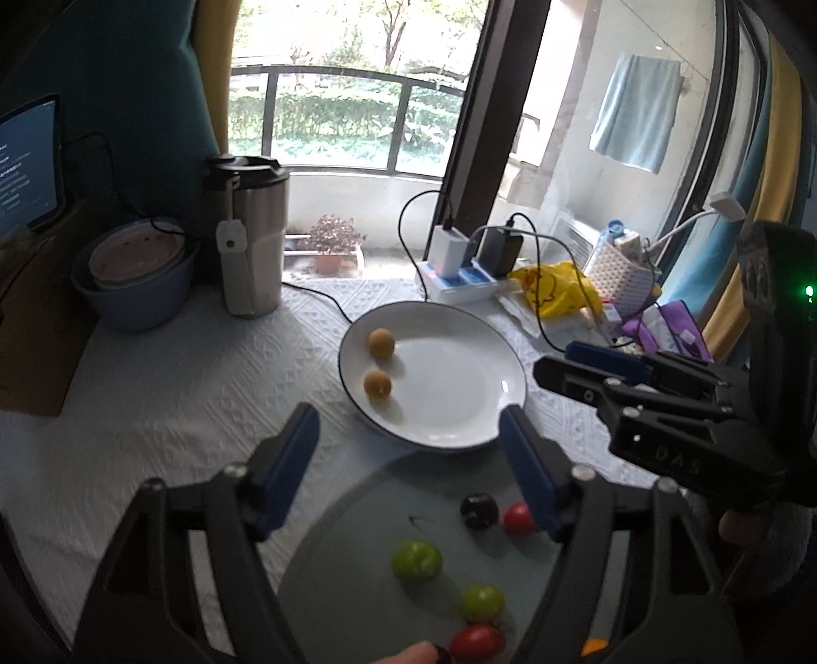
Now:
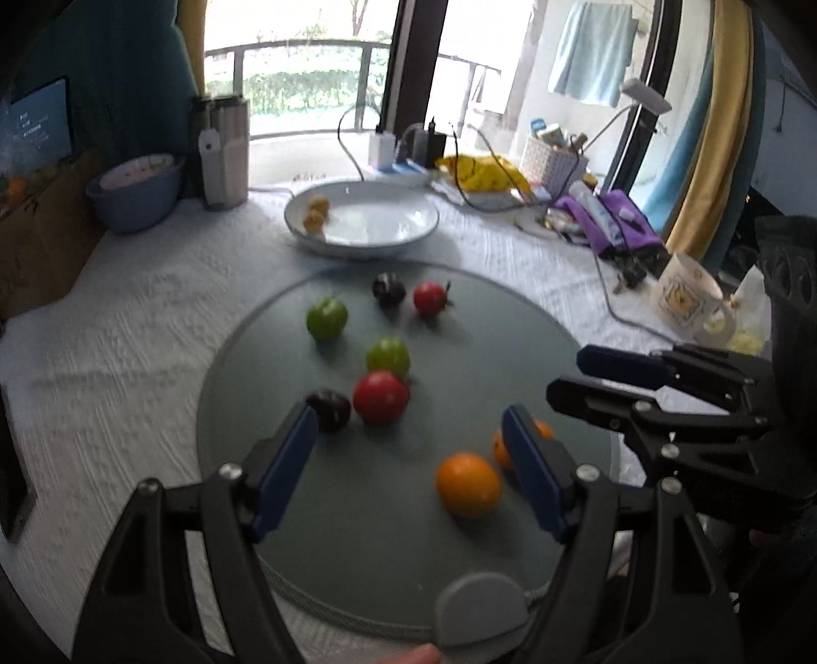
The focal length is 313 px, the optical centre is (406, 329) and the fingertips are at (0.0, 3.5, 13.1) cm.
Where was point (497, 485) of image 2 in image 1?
out of view
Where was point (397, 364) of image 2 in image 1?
[494, 613]
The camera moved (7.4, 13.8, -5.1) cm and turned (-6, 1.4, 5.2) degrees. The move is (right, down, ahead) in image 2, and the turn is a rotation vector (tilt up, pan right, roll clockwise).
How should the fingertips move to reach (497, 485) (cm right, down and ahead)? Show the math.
Match in image 1: out of view, so can't triangulate
Depth by eye ~ 14.3 cm
Right of the camera ~ 4.7 cm
Down from the camera ~ 8.1 cm
Offset = (right, down, depth) - fingertips = (4.7, 8.1, 14.3) - (0.0, 3.5, 13.1) = (4.7, 4.6, 1.2) cm
Between the fingers? no
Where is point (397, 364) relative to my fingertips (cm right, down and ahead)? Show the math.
Match in image 1: (494, 613)
Lens distortion: too large to triangulate
Depth by eye ~ 20.1 cm
Right of the camera = (x - centre x) * depth / focal length = (397 - 406) * 20.1 / 313 = -0.6 cm
Down from the camera = (y - centre y) * depth / focal length = (364 - 329) * 20.1 / 313 = 2.2 cm
Offset = (right, down, depth) - fingertips = (-0.6, 2.2, 20.1) - (0.0, 3.5, 13.1) = (-0.6, -1.3, 7.0) cm
Between the fingers? no
